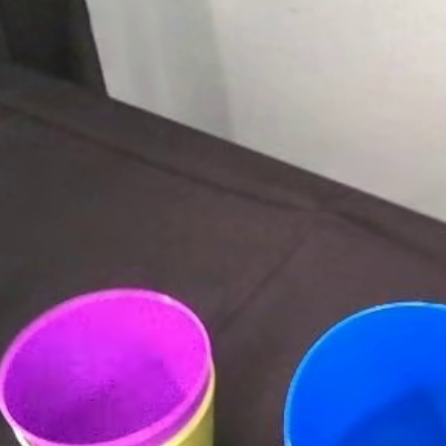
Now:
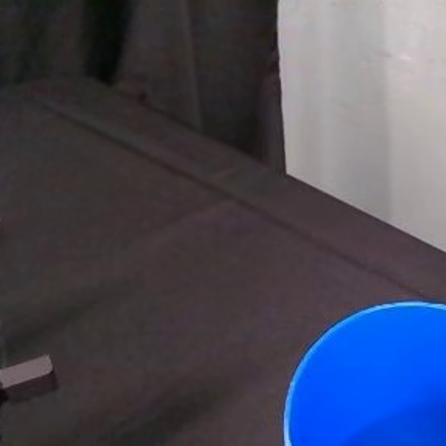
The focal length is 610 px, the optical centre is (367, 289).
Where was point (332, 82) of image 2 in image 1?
[155, 10]
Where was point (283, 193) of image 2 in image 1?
[86, 109]
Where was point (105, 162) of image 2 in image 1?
out of view
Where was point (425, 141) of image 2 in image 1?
[256, 64]
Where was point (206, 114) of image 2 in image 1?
[14, 48]
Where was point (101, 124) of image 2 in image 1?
out of view
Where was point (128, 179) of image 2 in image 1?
out of view
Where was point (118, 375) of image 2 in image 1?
out of view
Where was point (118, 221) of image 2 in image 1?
out of view
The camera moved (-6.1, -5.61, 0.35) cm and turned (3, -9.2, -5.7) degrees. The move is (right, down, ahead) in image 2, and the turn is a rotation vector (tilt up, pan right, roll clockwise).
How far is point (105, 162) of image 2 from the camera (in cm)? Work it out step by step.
Same point in image 1: out of view, so can't triangulate
Depth: about 54.0 cm
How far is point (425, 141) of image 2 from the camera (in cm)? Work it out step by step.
Same point in image 1: (256, 64)
Lens distortion: small
Without the rotation = (256, 64) rotated by (-3, 9.2, 5.7) degrees = (377, 98)
Disparity in x = 377 - 425 = -48 px
Pixels from centre = 377 - 367 = 10 px
Depth = (focal length * move right - pixels from centre * move ahead) / disparity = (610 * (-6.1) - 10 * 0.35) / (-48) = (-3721 - 3.5) / (-48) = -3724.5 / (-48) = 77.6 cm
